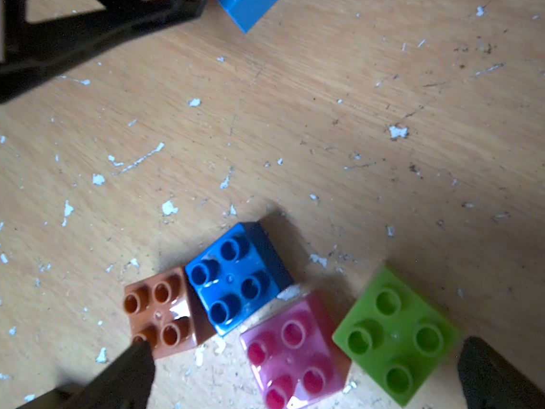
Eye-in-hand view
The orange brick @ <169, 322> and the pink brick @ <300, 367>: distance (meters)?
Close to 0.056 m.

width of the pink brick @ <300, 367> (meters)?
Around 0.033 m, I'd say.

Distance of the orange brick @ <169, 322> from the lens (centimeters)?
Roughly 13.1 cm.

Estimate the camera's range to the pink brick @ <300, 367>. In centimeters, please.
I'd say 11.8 cm.

